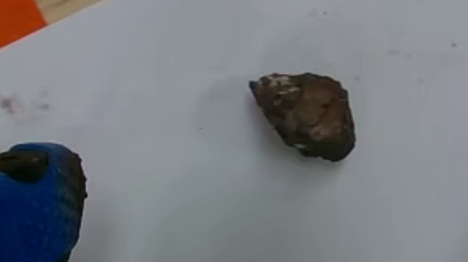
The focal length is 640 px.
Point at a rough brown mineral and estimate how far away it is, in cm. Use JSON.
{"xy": [305, 107], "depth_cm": 14.5}
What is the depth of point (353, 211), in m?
0.17
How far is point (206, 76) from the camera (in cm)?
16.0
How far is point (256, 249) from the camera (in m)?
0.17
